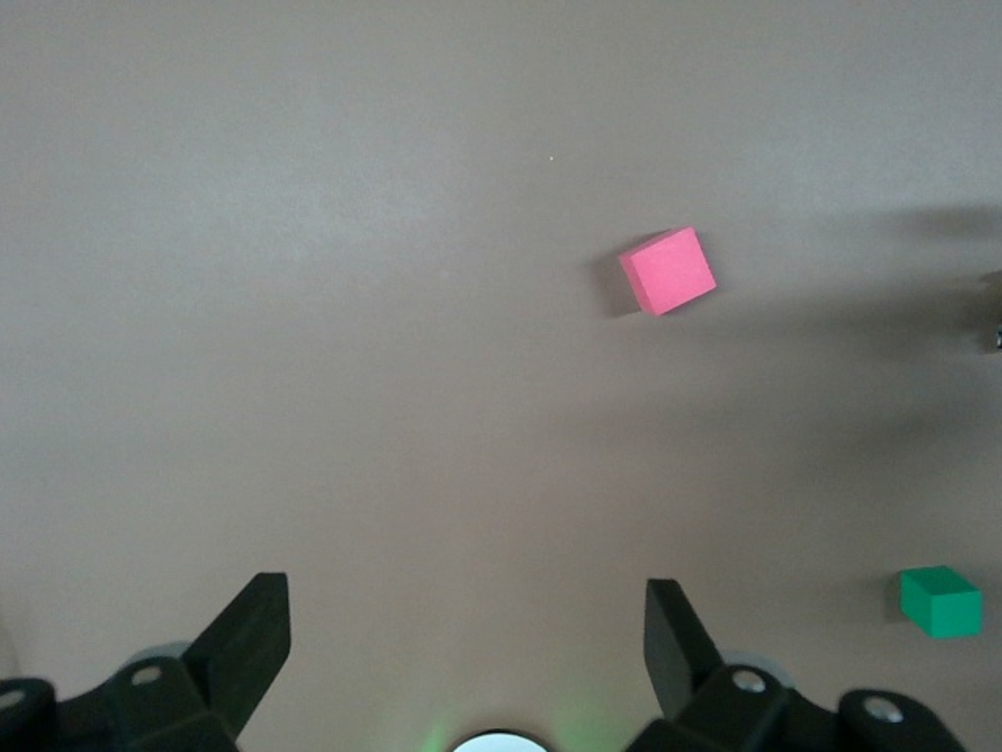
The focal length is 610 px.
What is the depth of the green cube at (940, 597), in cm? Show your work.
Real size ≈ 7.4 cm
Endpoints: (940, 566), (940, 638)
Size in the image = 638 - 566 = 72 px
Depth = focal length · real size / size in the image = 610 · 7.4 / 72 = 62.7 cm
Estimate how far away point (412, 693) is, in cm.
69.5
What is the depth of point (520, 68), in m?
0.559
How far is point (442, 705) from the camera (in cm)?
69.7
